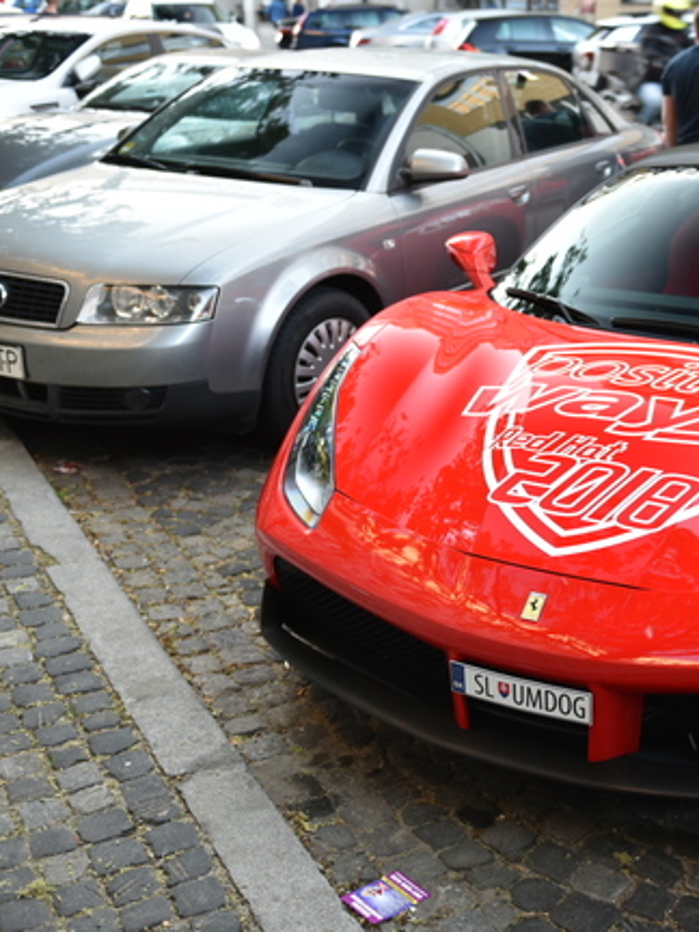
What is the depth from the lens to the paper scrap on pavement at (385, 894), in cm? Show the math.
Opposite edges: (341, 901), (429, 893)
True size across the view ≈ 18.7 cm
Size in the image = √((429 - 341)² + (901 - 893)²) = 88 px
Focal length ≈ 1290 px
Distance from the camera = focal length × true size / size in the image = 1290 × 18.7 / 88 = 274.1 cm
